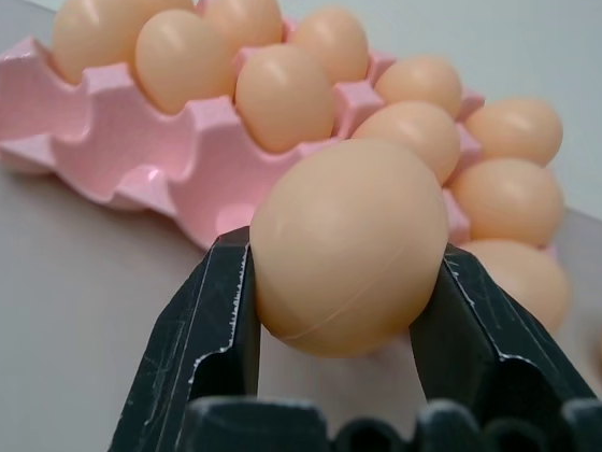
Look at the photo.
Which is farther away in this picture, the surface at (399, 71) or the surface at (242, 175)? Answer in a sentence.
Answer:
For the surface at (399, 71) versus the surface at (242, 175), the deeper object is the surface at (399, 71).
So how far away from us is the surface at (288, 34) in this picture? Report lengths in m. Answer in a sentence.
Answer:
The surface at (288, 34) appears at a camera distance of 0.213 m.
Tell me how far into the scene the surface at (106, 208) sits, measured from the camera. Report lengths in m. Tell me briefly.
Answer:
The depth of the surface at (106, 208) is 0.173 m.
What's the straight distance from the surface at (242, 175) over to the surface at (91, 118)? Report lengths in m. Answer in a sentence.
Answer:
The 3D distance between the surface at (242, 175) and the surface at (91, 118) comes to 0.064 m.
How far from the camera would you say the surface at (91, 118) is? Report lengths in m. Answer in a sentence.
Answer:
The surface at (91, 118) has a depth from the camera of 0.165 m.
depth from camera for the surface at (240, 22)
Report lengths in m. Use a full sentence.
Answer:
The distance from the camera to the surface at (240, 22) comes out to 0.198 m.
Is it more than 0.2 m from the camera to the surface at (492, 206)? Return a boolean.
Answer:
False
